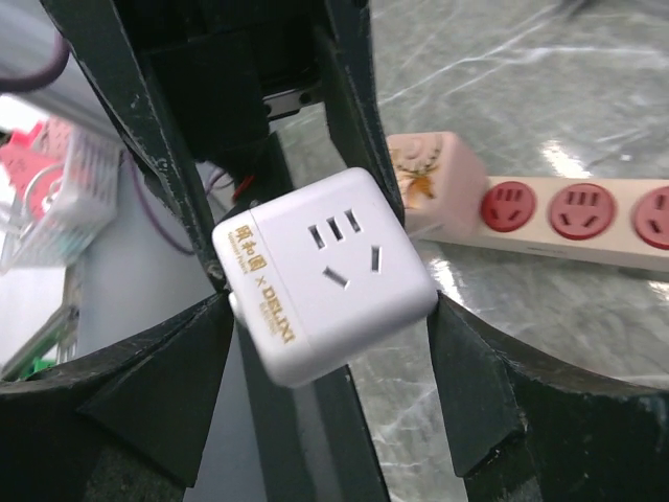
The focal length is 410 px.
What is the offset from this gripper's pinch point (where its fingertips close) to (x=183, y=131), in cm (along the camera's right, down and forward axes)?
(-6.3, -6.9, 2.6)

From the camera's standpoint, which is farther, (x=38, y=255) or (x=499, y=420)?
(x=38, y=255)

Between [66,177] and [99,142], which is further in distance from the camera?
[99,142]

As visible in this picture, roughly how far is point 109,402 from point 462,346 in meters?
0.078

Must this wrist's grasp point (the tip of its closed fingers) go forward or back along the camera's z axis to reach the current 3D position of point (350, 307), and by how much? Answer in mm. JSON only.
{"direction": "back", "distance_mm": 27}

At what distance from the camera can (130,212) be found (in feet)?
2.393

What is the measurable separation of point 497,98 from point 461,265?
14.7 cm

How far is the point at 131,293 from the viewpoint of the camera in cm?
63.3

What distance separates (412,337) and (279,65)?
224 millimetres

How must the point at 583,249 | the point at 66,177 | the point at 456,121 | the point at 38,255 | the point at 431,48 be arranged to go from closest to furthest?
the point at 583,249 < the point at 456,121 < the point at 431,48 < the point at 66,177 < the point at 38,255

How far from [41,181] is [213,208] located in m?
0.340

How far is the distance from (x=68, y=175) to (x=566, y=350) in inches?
28.96

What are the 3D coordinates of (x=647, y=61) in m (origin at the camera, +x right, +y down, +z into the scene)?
(0.211, -0.129, 0.281)

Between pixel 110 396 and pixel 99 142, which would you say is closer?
pixel 110 396

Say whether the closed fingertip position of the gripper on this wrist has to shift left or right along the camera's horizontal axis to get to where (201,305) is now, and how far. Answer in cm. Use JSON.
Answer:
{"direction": "left", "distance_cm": 3.8}

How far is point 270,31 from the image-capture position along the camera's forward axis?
16.5cm

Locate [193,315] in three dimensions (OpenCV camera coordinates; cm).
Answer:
(-4.2, 1.9, 11.7)

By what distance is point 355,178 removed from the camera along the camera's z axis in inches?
5.34

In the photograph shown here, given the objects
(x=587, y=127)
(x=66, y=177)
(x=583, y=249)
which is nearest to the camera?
(x=583, y=249)

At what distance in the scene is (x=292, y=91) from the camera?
18.8 cm

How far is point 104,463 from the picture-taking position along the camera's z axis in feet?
0.238

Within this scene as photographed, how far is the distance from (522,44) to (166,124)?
1.079ft

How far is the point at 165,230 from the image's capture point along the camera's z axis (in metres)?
0.628

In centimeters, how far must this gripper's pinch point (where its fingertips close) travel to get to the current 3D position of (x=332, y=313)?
2.8

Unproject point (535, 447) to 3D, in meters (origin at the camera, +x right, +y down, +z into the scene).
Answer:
(0.030, 0.030, 0.063)

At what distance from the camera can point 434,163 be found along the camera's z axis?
0.823 ft

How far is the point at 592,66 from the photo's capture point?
303 mm
